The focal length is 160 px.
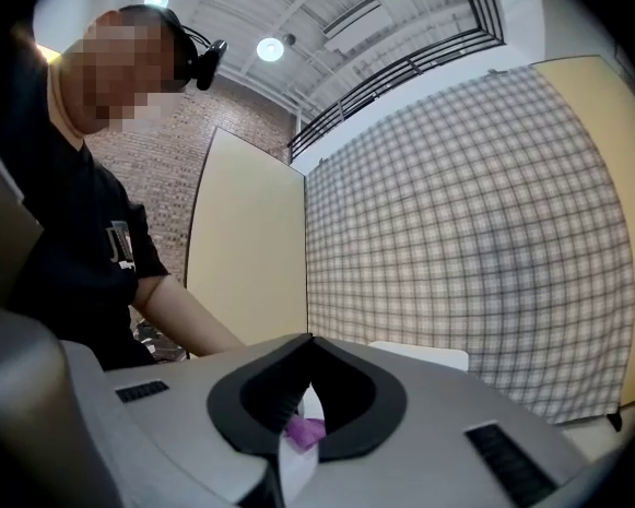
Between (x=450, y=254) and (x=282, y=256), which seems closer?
(x=450, y=254)

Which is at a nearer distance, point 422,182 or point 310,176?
point 422,182

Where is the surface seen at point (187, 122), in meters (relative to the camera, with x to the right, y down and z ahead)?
(-2.125, -2.142, 1.840)

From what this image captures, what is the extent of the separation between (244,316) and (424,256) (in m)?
1.023

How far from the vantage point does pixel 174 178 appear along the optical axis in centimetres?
173.5

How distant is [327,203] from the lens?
1.234m

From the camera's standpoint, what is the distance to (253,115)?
109.56 inches

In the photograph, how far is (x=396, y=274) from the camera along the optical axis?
78.4 cm

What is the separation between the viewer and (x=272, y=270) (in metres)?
1.110

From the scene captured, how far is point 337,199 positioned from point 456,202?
2.479 feet

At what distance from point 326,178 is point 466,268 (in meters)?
1.126

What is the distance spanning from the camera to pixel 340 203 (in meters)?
1.124

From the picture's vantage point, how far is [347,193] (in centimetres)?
108.4

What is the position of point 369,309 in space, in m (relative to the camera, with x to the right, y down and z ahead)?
(0.293, 0.312, 0.871)

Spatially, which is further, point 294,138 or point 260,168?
point 294,138

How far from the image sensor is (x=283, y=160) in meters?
3.187

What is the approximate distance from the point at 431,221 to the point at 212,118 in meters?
3.622
